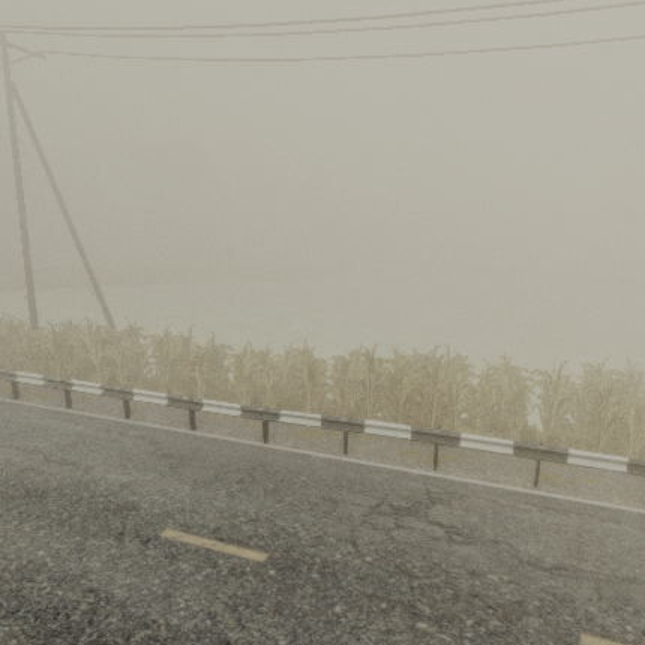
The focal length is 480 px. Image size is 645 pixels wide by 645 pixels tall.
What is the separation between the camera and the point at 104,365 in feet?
48.9

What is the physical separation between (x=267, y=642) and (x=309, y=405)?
726cm

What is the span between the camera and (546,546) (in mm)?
6678

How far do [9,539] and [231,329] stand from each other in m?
22.6

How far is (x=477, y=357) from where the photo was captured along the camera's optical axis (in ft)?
74.6

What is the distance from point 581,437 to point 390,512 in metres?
6.01

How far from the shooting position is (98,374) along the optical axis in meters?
15.2

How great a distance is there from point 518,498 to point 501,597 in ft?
9.32

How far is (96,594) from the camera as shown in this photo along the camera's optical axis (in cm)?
609

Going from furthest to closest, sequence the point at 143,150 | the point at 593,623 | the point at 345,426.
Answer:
1. the point at 143,150
2. the point at 345,426
3. the point at 593,623

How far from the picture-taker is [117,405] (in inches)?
552

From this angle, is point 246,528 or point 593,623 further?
point 246,528

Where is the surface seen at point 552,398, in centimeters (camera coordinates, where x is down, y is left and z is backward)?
(193, -579, -1134)

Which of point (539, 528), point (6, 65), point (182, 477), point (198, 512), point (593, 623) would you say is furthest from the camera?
point (6, 65)

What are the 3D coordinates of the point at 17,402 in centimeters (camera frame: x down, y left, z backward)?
(227, 816, -1384)

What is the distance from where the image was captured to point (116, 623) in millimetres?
5620

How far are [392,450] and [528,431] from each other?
368cm

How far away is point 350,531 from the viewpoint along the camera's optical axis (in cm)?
721

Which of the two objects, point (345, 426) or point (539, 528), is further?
point (345, 426)

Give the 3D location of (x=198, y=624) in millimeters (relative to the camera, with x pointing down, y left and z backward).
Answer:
(3531, 1411, -5511)

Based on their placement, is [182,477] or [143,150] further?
[143,150]
